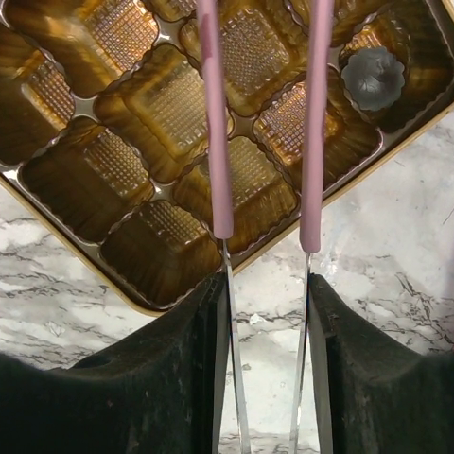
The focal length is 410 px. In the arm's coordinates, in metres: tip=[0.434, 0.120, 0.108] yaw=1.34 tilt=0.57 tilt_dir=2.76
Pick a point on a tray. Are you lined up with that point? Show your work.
Tray: pixel (51, 94)
Going straight down, the gripper lands at: (264, 248)
Offset right in the image ≈ -0.100 m
Offset up in the image ≈ 0.068 m
Image right, in the arm's axes = (cos(yaw), sin(yaw)) = (cos(1.34), sin(1.34)) = (0.229, 0.973)
Image up, in the arm's axes = (-sin(yaw), cos(yaw)) = (-0.973, 0.229)
Move = offset right × image right + offset up × image up = -0.100 × (0.229, 0.973) + 0.068 × (-0.973, 0.229) = (-0.089, -0.082) m
New position = tip + move = (0.434, 0.120) + (-0.089, -0.082) = (0.345, 0.038) m
Length of the move = √((-0.089)² + (-0.082)²) = 0.121 m
Lined up (within 0.02 m)? 0.121 ≥ 0.02, so no
